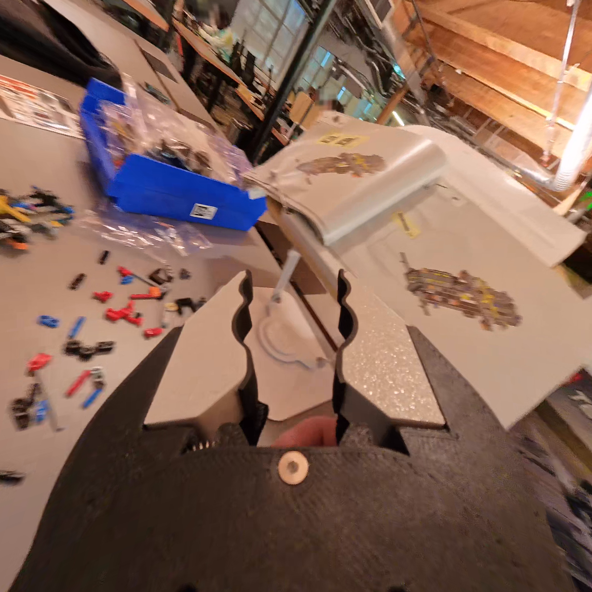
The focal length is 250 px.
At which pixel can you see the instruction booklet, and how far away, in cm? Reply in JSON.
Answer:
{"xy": [464, 320], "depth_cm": 25.6}

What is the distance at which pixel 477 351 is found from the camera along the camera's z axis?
247mm

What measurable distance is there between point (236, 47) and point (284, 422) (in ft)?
20.00

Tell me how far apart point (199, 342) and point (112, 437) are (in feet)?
0.11

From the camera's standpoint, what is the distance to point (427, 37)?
4411mm

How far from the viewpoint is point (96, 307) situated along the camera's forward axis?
27.5 cm

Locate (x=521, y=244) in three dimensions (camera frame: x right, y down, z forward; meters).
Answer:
(0.259, -0.059, 0.286)

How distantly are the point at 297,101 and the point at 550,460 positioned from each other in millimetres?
2731

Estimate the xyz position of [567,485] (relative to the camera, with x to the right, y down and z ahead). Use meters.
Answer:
(0.339, 0.237, 0.310)

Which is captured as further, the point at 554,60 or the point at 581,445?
the point at 554,60

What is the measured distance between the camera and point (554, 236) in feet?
1.02

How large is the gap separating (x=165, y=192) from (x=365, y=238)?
324 millimetres

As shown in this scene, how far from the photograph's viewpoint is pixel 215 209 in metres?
0.48

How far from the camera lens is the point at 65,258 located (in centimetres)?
29.0

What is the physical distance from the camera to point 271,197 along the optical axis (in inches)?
13.34

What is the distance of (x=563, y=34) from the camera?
299.0 centimetres

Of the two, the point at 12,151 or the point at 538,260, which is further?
the point at 12,151

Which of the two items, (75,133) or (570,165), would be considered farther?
(570,165)
